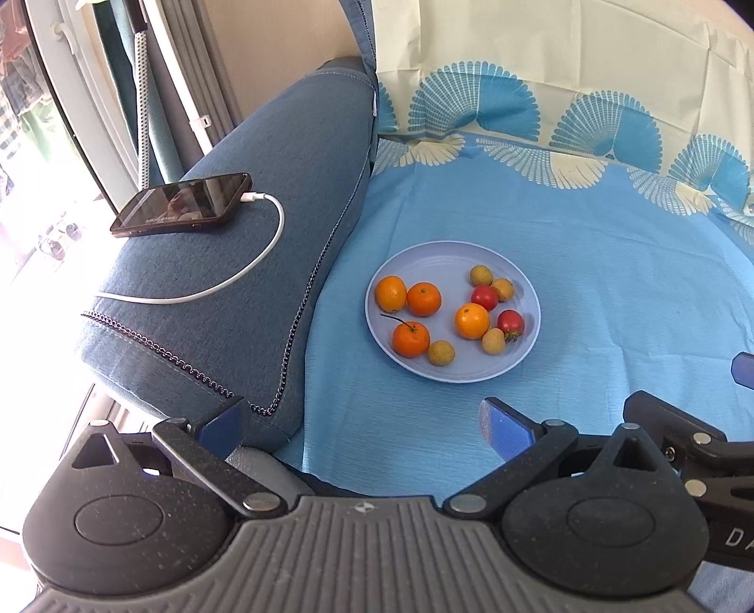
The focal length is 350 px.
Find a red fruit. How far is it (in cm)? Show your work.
Location: (509, 320)
Edge pixels: (502, 311), (519, 336)
Span in pixels = √((519 − 502)² + (336 − 311)²) = 30 px
Real span ≈ 3.2 cm
Depth = focal length × real span / span in pixels = 350 × 3.2 / 30 = 37.3 cm
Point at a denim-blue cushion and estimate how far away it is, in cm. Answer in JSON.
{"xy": [302, 147], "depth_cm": 40.8}
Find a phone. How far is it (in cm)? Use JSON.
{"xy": [192, 205], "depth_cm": 29.6}
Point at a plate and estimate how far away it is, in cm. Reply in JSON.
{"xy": [441, 262], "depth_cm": 43.3}
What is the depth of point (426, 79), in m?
0.538
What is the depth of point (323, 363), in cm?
35.0
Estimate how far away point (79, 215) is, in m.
1.606
